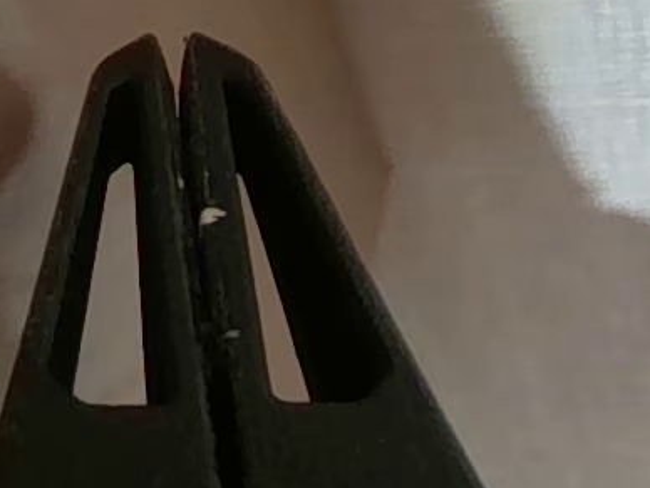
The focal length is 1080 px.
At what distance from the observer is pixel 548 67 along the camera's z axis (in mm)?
217

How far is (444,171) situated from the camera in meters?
0.247

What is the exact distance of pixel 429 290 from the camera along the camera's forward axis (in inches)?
11.12

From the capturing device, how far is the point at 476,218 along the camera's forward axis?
25.7cm

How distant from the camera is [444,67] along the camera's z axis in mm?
223

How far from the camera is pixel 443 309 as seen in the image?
286mm
